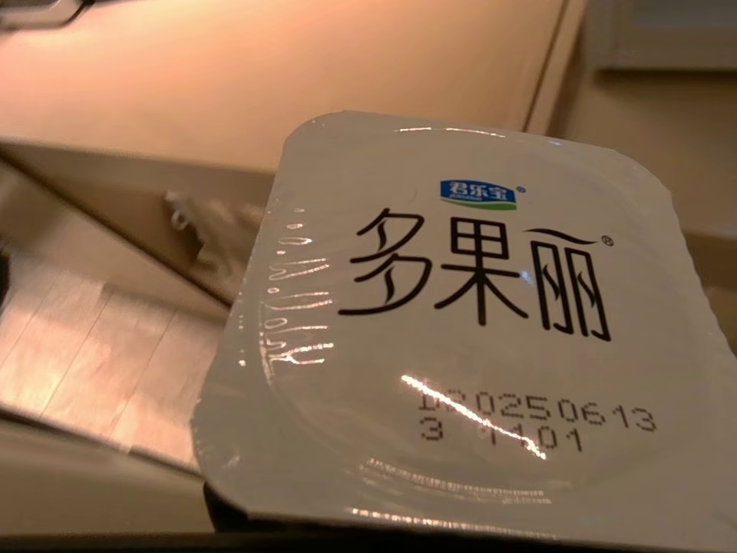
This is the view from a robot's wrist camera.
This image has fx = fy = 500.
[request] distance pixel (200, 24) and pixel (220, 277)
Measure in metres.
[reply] Straight line: 0.580 metres.
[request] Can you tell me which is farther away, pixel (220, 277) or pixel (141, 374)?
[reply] pixel (141, 374)
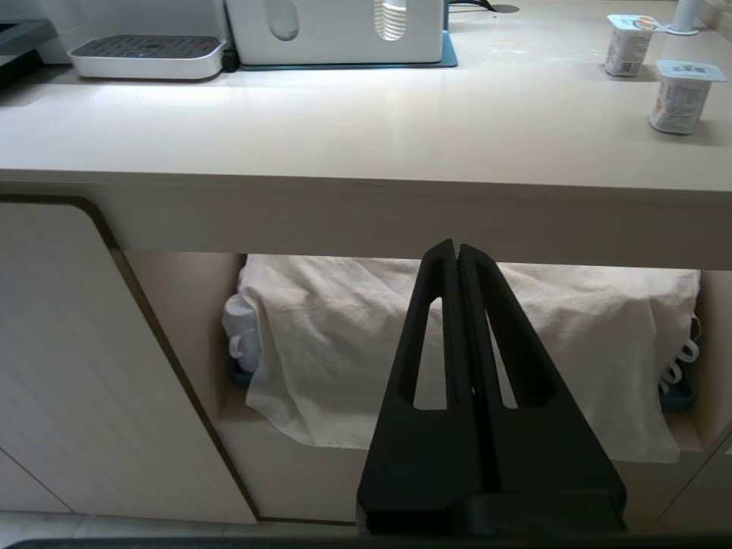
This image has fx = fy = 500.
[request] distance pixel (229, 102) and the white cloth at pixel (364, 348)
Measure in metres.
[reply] Straight line: 0.411 metres.
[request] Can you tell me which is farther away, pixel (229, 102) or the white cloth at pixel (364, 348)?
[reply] the white cloth at pixel (364, 348)
